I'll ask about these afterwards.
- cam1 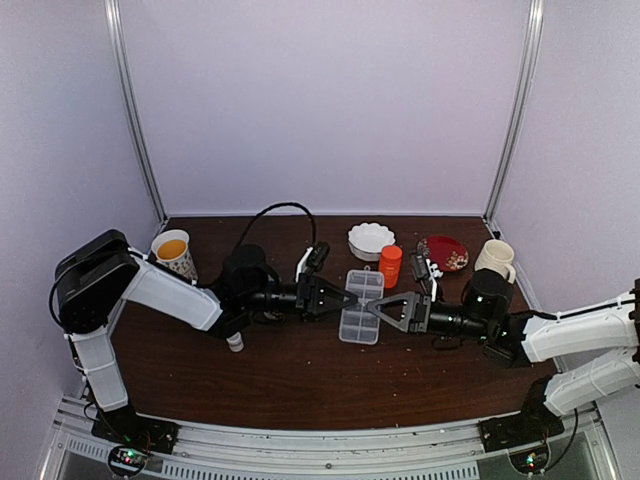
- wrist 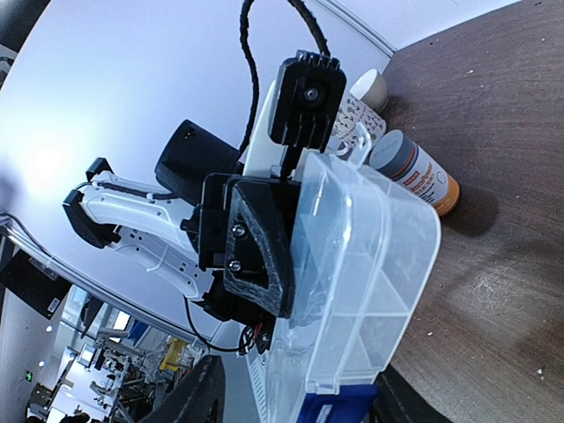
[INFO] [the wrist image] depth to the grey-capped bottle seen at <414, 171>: 28.4 centimetres
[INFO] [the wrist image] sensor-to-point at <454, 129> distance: 37.1 centimetres
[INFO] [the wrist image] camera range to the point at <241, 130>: 73.2 centimetres
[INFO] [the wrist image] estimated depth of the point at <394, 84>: 62.4 centimetres
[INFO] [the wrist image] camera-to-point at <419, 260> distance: 6.0 centimetres
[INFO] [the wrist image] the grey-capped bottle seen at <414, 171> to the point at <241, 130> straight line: 53.5 centimetres
